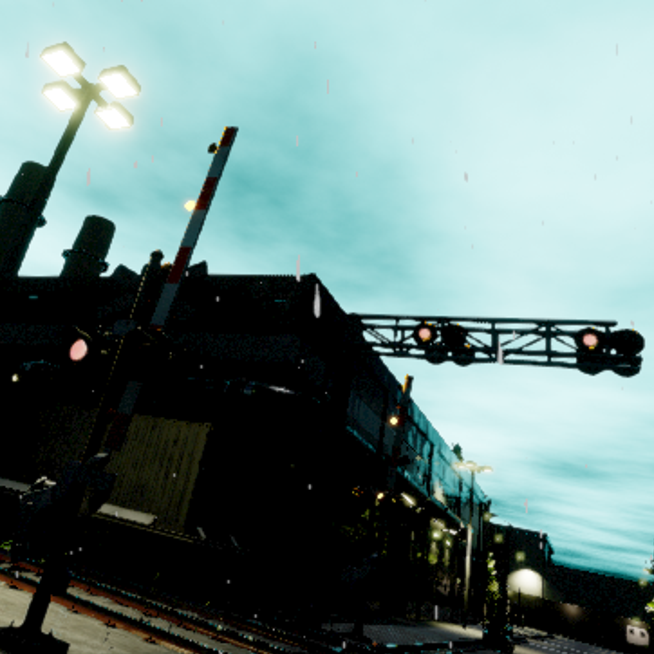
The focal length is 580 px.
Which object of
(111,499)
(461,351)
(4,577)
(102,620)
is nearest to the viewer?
(102,620)

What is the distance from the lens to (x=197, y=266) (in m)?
8.32

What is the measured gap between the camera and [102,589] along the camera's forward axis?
12.1m

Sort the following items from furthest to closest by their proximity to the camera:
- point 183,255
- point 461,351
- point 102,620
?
point 461,351
point 102,620
point 183,255

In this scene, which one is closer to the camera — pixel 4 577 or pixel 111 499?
pixel 4 577

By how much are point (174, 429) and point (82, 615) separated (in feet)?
20.6

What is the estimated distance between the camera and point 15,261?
10.4 m

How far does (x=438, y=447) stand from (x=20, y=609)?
34.6 meters

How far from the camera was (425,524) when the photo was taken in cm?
3858

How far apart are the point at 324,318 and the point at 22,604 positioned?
1522cm

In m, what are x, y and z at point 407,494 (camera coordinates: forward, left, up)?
(30.20, -3.63, -7.87)

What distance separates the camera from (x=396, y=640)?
2035 cm

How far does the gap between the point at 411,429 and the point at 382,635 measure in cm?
1580

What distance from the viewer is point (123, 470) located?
616 inches

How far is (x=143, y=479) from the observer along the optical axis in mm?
15373

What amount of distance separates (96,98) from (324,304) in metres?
12.3

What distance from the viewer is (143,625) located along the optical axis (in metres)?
9.33

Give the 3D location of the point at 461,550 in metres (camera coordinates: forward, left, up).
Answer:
(50.64, -10.19, -17.28)

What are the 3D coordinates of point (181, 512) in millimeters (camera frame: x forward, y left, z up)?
(14568, 3674, -4461)

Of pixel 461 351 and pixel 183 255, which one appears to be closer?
pixel 183 255

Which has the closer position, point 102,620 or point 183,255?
point 183,255

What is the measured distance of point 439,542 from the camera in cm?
4310

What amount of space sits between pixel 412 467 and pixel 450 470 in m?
11.0
